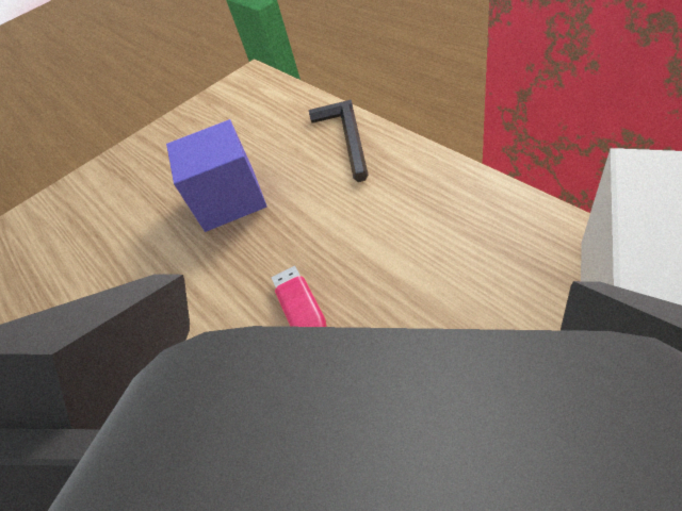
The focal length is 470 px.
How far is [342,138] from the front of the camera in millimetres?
320

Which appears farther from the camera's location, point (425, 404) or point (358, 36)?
point (358, 36)

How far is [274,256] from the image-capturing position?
0.27 metres

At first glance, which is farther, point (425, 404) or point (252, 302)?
point (252, 302)

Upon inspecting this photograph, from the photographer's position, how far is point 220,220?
0.29 m

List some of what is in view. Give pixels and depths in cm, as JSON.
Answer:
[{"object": "cube", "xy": [214, 176], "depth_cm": 26.3}, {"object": "hex key", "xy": [348, 134], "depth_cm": 30.7}, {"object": "plug", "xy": [297, 299], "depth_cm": 23.2}]

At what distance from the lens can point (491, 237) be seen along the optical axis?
24.2cm

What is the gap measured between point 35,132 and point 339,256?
270.7 cm

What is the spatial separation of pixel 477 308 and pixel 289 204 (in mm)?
132

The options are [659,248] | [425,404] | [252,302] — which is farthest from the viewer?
[252,302]

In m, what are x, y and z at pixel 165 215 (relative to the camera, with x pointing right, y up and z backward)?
(-0.114, 0.026, -0.307)

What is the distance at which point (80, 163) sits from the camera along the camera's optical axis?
2.12 meters

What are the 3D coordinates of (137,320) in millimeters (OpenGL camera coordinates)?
(-36, -12, -83)

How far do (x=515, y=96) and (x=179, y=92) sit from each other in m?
2.07

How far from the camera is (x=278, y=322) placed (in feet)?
0.78

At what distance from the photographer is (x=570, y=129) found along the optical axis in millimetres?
648

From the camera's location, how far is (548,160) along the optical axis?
713mm

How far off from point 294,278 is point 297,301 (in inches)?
0.59
